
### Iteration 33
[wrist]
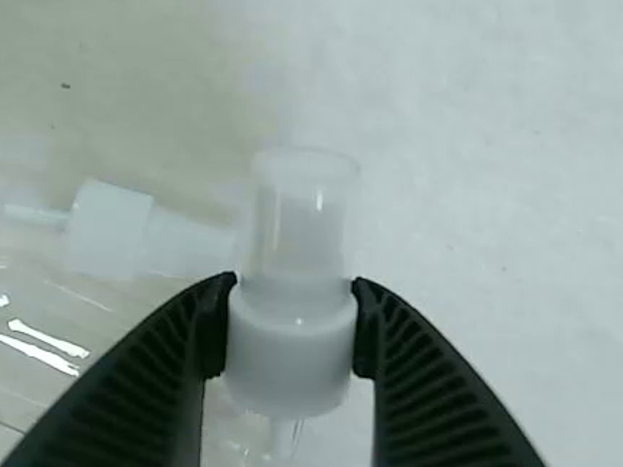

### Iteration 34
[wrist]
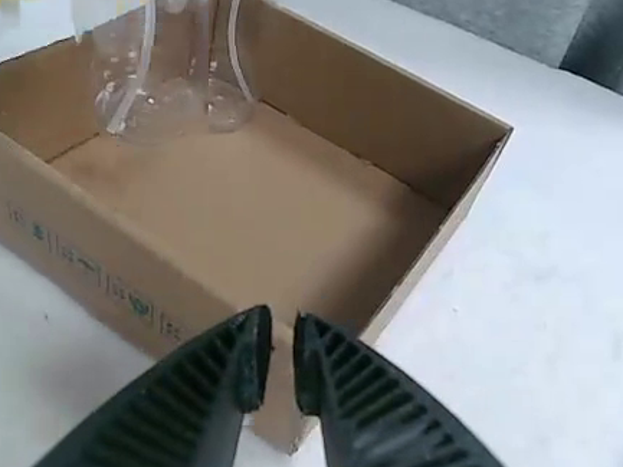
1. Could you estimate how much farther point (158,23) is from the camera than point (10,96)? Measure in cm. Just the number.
4.0
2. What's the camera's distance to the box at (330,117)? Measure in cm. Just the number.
33.9
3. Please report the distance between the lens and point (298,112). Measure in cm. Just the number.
35.0
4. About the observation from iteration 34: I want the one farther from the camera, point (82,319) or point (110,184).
point (110,184)
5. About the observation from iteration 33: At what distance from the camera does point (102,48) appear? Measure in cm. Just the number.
14.4
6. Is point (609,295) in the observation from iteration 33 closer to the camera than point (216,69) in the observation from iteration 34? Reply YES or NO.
YES.
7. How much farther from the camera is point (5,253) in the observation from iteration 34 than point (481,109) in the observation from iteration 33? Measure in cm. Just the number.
10.7
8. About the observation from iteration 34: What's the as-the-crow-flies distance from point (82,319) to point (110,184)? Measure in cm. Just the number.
7.8
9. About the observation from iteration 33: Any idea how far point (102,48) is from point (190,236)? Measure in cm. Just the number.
4.8
